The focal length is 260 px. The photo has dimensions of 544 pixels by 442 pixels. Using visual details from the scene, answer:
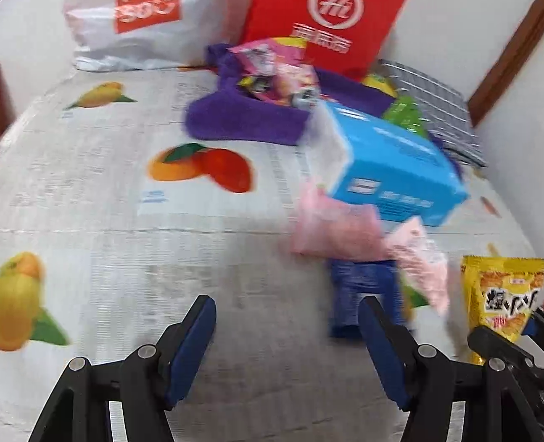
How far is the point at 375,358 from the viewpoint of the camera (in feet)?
0.28

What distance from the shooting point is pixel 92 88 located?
228 millimetres

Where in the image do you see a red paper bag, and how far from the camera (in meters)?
(326, 13), 0.296 meters

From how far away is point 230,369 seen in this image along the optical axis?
108 mm

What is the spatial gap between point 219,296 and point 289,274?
0.148 feet

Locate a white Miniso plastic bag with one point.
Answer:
(141, 17)

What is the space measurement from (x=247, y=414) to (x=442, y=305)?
0.540 ft

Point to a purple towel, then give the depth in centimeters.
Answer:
(246, 118), 21.3 centimeters

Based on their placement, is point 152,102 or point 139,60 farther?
point 139,60

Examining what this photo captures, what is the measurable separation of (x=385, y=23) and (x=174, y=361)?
1.638 ft

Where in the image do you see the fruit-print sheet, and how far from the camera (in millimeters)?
(103, 215), 140 millimeters

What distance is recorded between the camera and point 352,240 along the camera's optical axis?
166mm

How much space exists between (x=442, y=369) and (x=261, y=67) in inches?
12.12

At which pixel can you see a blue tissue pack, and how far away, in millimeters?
[393,168], 172 millimeters

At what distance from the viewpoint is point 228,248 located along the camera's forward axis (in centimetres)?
15.3

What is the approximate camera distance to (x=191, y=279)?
0.437 ft

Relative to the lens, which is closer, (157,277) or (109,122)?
(157,277)

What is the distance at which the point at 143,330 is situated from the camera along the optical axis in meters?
0.11

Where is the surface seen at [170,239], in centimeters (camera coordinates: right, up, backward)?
(-6.1, -1.0, -14.5)

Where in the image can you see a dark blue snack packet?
(360, 295)

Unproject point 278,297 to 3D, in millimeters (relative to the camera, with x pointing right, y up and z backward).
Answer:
(3, -43, -142)

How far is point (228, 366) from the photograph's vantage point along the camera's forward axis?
108 millimetres

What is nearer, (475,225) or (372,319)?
(372,319)
